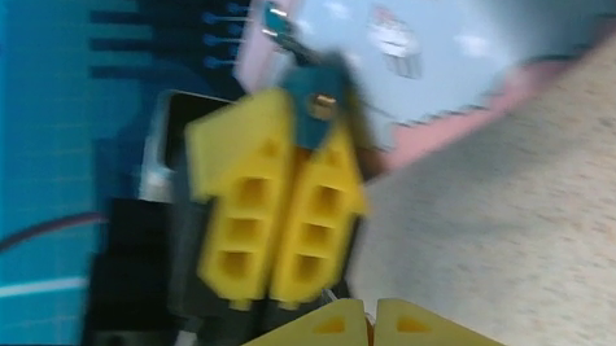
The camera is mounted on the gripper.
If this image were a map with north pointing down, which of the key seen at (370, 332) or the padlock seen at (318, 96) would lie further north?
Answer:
the key
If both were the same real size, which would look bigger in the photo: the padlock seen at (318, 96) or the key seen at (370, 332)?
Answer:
the key
